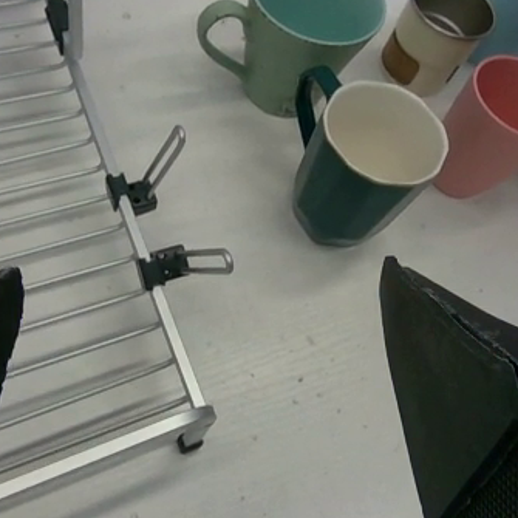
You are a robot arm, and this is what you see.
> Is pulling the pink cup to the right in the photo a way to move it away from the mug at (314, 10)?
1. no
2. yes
2
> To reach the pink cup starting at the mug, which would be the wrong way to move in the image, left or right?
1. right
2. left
2
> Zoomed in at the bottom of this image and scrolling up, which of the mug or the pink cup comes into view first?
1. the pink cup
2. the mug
1
